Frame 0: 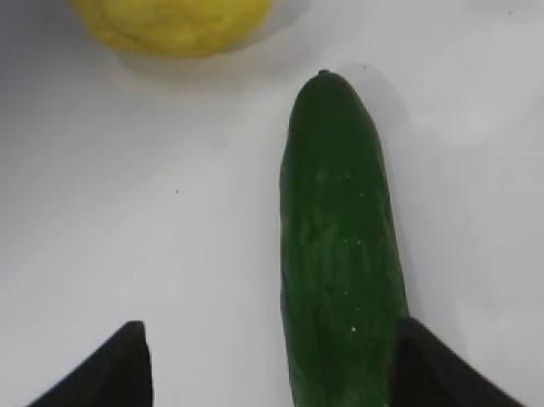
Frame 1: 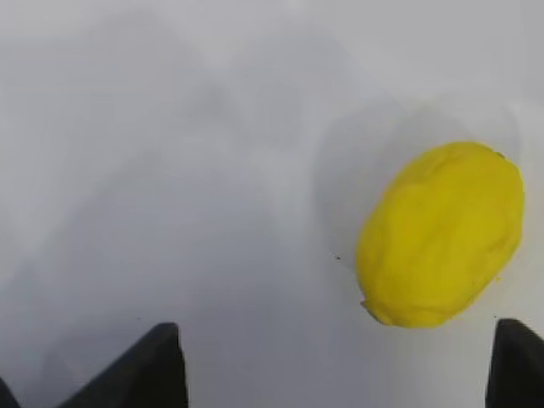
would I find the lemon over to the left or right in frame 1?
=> right
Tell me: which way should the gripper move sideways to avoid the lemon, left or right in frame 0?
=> right
